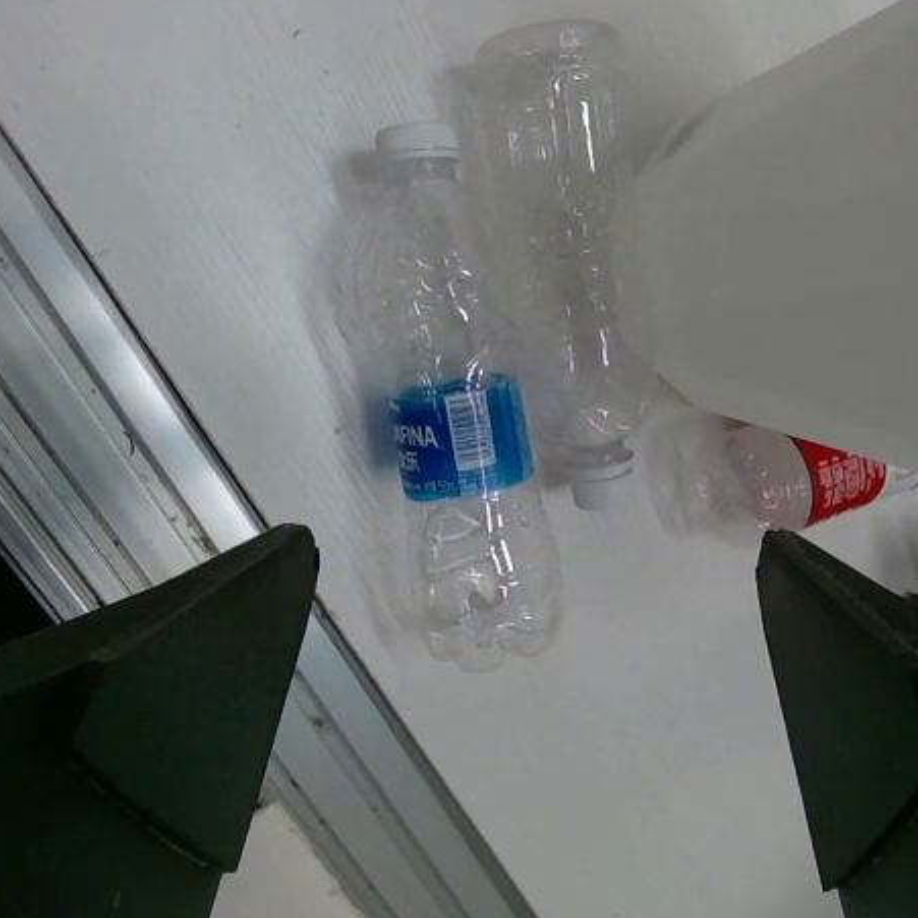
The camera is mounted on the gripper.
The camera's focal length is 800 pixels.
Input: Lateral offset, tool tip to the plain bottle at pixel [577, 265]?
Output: Right by 0.011 m
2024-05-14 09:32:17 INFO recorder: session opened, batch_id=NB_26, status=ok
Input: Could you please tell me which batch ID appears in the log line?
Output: NB_26
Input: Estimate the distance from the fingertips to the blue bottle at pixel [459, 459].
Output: 0.174 m
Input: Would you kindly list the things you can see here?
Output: Plastic bottles, a large white object, metal rails, dark gripper fingers
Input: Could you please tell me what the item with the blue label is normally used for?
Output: It is normally used for holding drinking water.
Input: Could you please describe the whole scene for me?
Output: Several clear plastic bottles lie on a pale surface, one with a blue label and another with a red one. A large, smooth white object covers part of the right side, and grooved metal rails run diagonally along the left. Two dark gripper fingers reach in from the lower corners.
